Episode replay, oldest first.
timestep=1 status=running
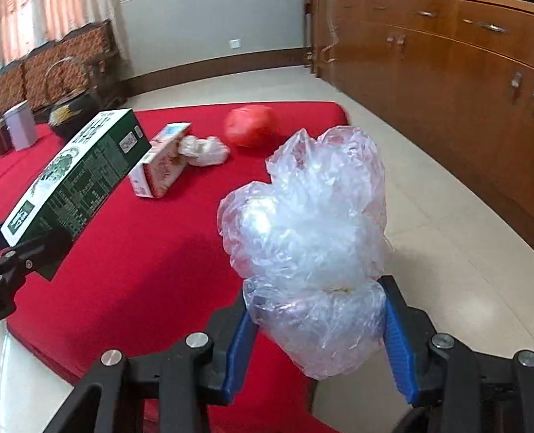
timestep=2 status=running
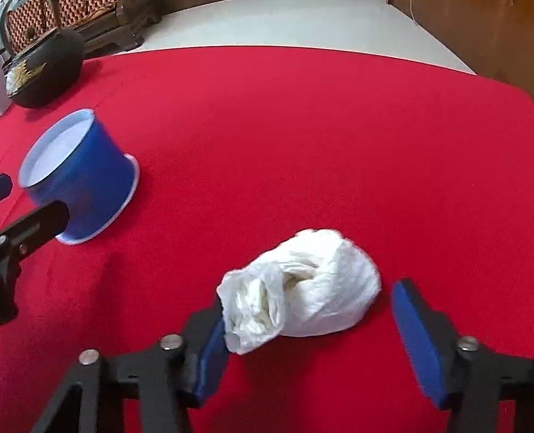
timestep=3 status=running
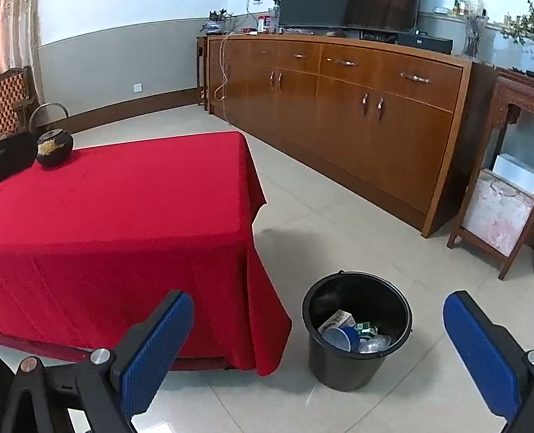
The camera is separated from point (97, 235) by 19.1 inches.
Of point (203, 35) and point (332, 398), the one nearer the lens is point (332, 398).
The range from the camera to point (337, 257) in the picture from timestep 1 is 3.6 inches.
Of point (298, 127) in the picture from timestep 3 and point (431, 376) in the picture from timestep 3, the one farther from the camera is point (298, 127) in the picture from timestep 3.
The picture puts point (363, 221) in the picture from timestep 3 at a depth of 50.3 inches.
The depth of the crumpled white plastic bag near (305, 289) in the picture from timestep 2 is 4.0 inches.
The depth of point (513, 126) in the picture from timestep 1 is 26.6 inches.
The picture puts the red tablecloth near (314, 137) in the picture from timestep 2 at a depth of 7.2 inches.
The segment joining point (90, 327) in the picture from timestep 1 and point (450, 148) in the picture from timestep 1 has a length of 50.1 inches.
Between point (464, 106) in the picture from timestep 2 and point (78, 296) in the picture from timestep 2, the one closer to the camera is point (78, 296) in the picture from timestep 2.
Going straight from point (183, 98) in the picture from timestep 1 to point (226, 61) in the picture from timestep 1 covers 27.4 inches.
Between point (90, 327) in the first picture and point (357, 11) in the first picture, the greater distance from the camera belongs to point (357, 11) in the first picture.
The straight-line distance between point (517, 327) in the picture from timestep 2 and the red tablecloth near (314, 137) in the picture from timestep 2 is 6.3 inches.
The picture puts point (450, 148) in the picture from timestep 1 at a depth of 40.6 inches.
